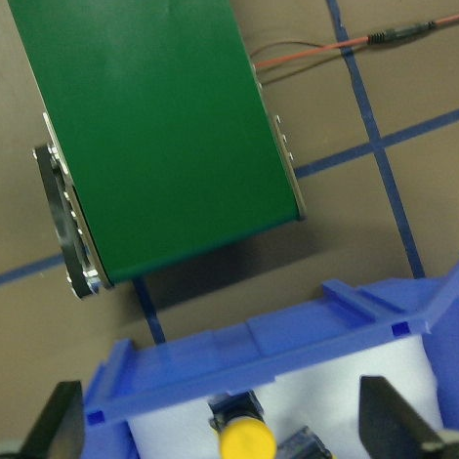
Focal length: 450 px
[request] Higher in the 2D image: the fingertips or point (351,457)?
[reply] the fingertips
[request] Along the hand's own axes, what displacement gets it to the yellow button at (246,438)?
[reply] 0.029 m to the right, 0.099 m down and 0.131 m forward
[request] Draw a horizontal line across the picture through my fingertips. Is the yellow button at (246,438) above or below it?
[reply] below
